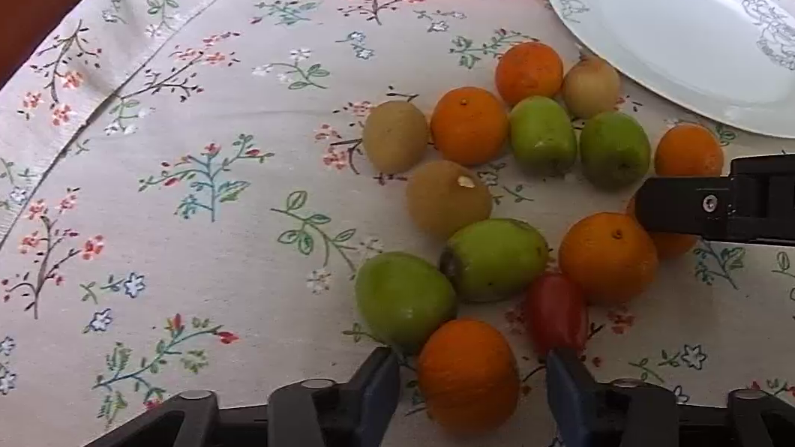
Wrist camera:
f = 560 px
Query: What's the depth of the white plate in this frame?
Result: 326 millimetres
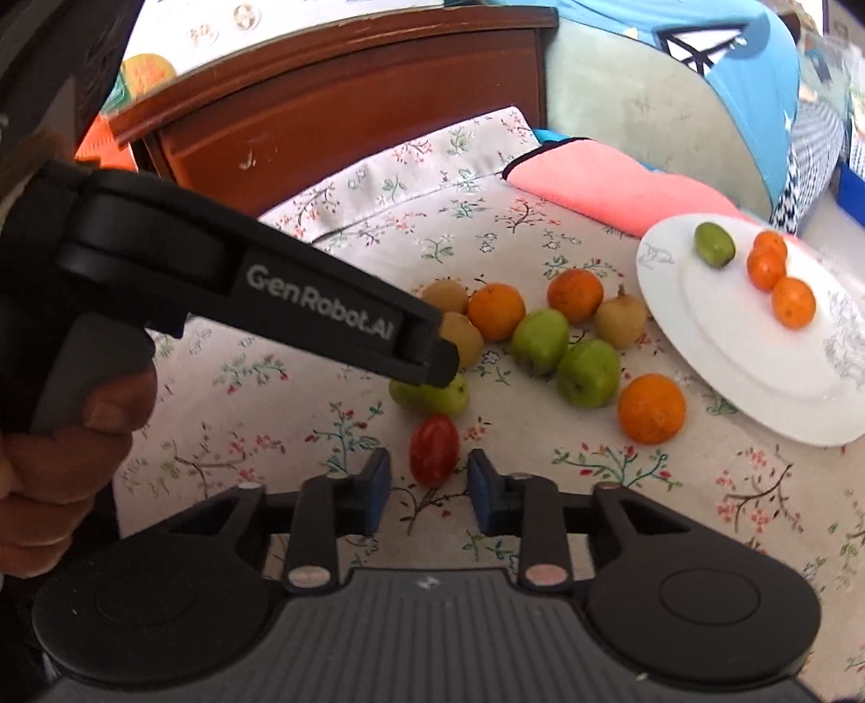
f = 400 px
Query: What's the depth of the orange at pixel x=653, y=409 in this frame?
Result: 149 millimetres
